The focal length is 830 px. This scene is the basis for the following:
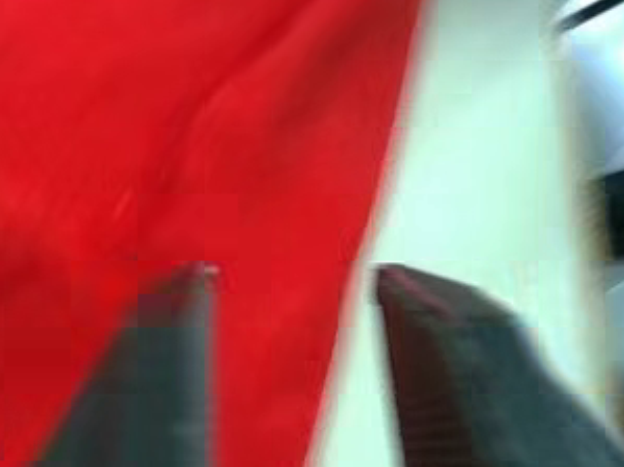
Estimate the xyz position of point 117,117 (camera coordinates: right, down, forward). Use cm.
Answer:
(-4.6, -2.8, 19.1)

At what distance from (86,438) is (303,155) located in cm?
14.9

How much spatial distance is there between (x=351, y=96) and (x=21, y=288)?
116 millimetres

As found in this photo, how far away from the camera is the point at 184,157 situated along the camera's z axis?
0.188m

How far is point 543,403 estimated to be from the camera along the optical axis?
71 mm

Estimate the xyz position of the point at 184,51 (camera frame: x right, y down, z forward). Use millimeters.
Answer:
(-33, -48, 211)

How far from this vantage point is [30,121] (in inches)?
7.12

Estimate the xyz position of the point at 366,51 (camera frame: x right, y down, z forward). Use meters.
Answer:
(0.015, -0.054, 0.245)

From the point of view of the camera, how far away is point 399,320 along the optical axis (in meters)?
0.091

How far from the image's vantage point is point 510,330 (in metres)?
0.079

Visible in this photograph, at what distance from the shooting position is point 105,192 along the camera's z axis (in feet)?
0.570

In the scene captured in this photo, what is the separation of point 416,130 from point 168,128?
85mm

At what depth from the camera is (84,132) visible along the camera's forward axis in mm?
185

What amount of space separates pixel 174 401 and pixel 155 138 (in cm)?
13.0

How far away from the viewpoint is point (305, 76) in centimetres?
22.0

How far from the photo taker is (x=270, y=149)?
20.3 cm

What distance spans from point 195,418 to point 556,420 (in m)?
0.029
